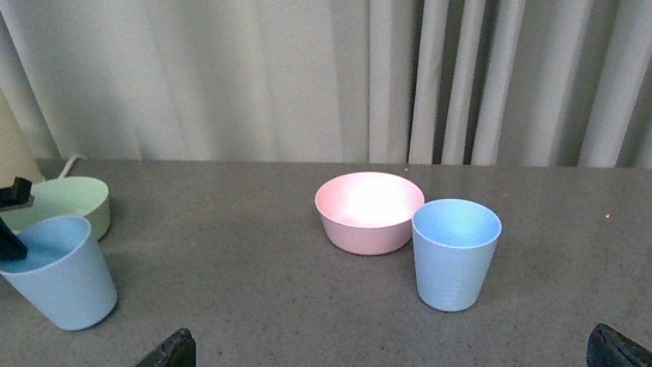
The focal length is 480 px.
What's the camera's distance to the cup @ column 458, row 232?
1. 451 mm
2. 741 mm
1.
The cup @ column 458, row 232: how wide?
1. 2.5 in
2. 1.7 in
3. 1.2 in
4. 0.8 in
1.
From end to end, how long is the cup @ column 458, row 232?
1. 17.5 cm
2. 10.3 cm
2.
